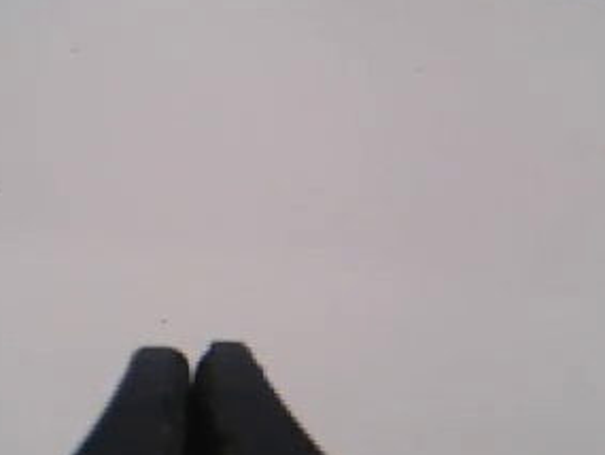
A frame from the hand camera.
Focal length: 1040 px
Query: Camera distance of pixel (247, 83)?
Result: 21.4in.
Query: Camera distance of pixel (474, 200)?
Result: 18.9in.
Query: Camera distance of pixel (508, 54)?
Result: 23.7in.
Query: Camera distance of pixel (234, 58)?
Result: 22.3in.
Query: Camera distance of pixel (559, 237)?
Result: 18.3in.
